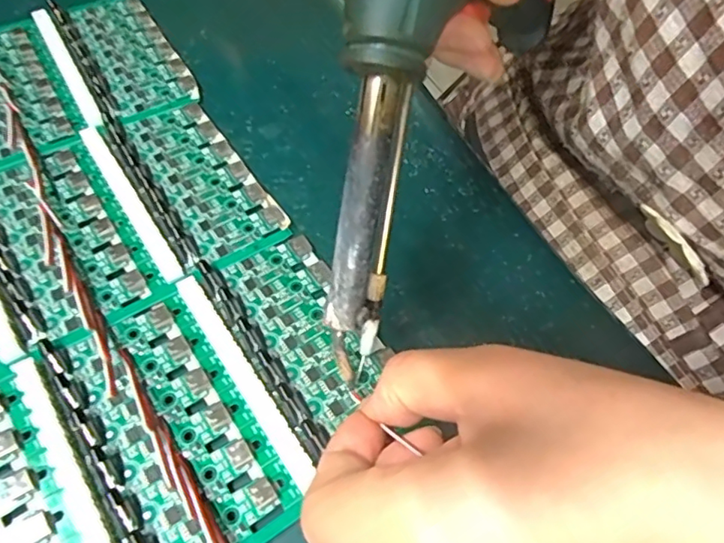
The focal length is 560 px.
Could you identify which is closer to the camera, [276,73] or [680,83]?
[680,83]

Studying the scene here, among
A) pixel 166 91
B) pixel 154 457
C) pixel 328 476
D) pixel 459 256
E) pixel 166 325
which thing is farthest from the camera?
pixel 166 91

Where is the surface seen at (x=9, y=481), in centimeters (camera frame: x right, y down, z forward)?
(-11.7, 7.0, 19.1)

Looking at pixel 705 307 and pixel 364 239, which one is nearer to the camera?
pixel 364 239

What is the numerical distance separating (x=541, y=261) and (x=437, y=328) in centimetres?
5.7

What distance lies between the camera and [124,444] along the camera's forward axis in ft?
0.652

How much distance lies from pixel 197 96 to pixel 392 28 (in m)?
0.159

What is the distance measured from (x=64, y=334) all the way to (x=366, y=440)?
0.125 m

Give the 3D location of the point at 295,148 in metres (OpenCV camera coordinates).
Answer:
(-0.033, -0.061, 0.282)

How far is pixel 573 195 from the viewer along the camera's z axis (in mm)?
290

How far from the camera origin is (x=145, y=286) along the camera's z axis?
0.762ft

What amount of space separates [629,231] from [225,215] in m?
0.194

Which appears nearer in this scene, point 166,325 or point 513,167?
point 166,325

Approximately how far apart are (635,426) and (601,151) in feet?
0.453

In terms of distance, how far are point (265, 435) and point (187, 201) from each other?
114 mm

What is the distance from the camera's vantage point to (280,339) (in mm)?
223

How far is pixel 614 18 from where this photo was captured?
0.211 m

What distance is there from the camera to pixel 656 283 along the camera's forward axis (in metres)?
0.267

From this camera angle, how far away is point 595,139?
0.232 m

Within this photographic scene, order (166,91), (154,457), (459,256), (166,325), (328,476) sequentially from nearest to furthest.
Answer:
(328,476)
(154,457)
(166,325)
(459,256)
(166,91)

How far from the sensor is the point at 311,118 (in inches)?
11.54

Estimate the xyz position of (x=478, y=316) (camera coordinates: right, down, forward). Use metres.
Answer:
(0.048, 0.019, 0.233)

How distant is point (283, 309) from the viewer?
23.1cm
